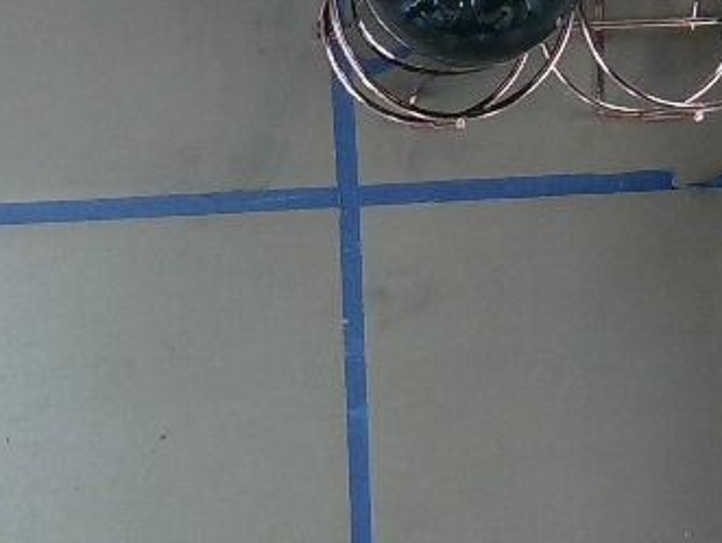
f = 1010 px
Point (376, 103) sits 455 mm from the camera.
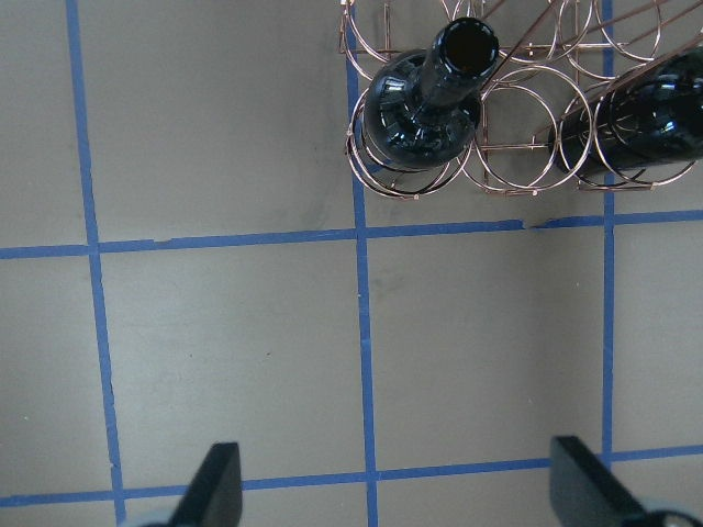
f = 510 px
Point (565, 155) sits 416 mm from the camera.
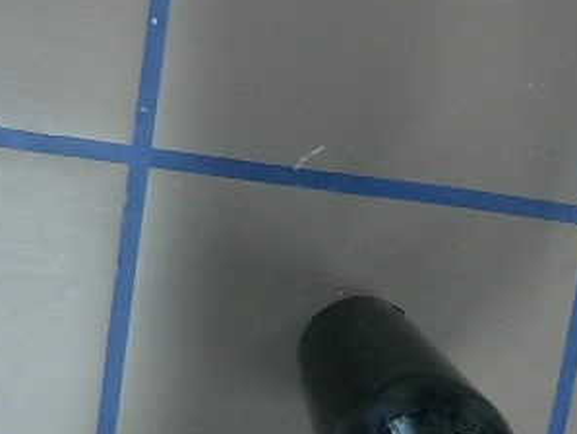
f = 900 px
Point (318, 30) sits 444 mm from the camera.
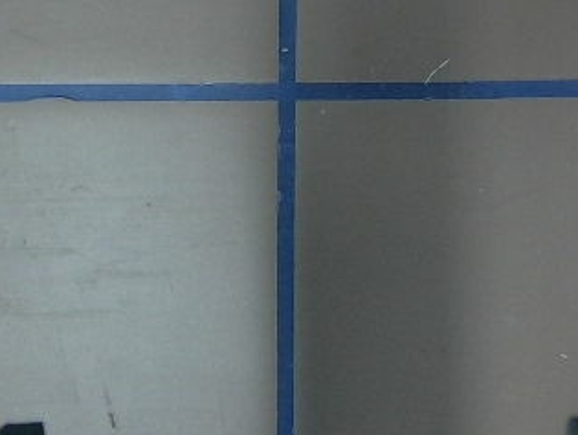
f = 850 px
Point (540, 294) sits 509 mm from the camera.
